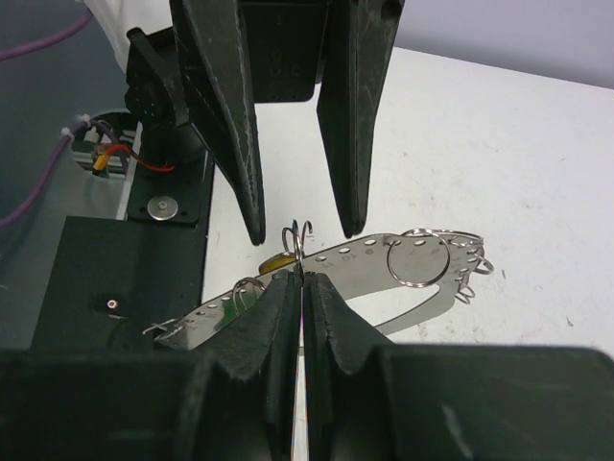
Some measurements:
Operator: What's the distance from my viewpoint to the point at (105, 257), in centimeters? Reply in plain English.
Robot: The point at (105, 257) sits 38.8cm from the camera.
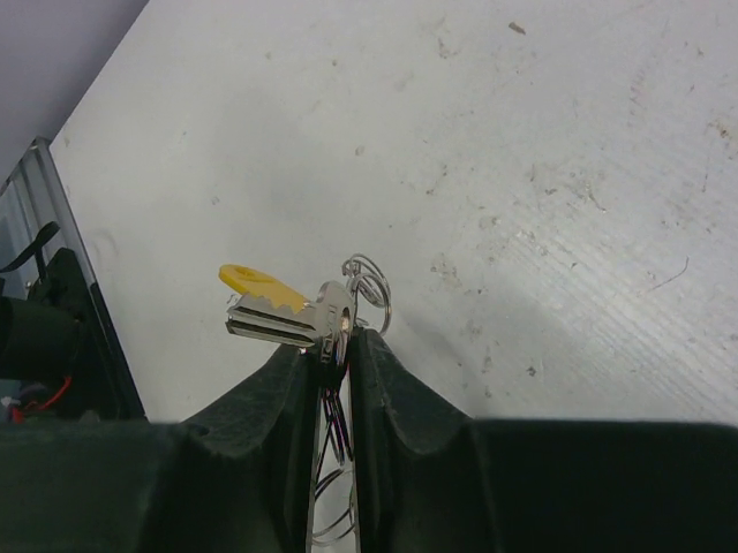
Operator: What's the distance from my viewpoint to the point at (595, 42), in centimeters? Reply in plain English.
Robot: The point at (595, 42) sits 25.2cm from the camera.
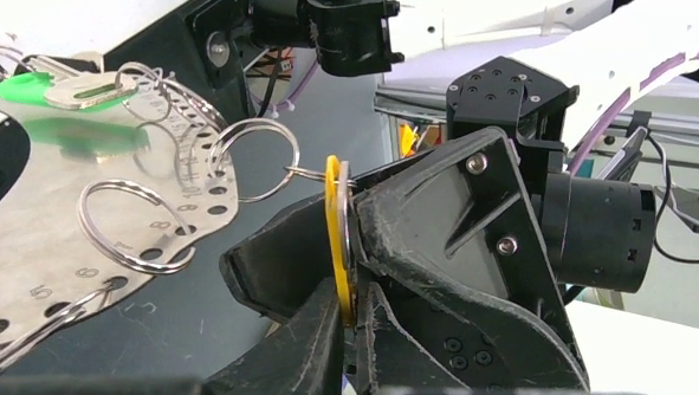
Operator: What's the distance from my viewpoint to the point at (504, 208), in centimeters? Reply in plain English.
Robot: The point at (504, 208) sits 16.4cm from the camera.
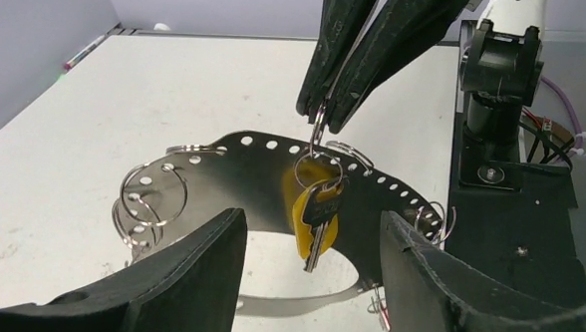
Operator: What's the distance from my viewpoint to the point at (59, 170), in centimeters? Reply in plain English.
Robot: The point at (59, 170) sits 63.2cm from the camera.
